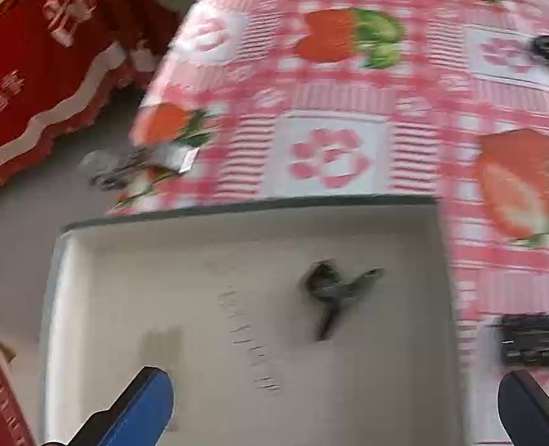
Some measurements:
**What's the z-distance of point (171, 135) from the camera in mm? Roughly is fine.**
272 mm

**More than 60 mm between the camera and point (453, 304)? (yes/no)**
yes

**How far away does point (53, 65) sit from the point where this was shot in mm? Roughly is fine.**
760 mm

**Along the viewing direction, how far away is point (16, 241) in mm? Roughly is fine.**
971 mm

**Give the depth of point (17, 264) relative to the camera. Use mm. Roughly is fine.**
941 mm

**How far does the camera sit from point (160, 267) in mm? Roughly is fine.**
217 mm

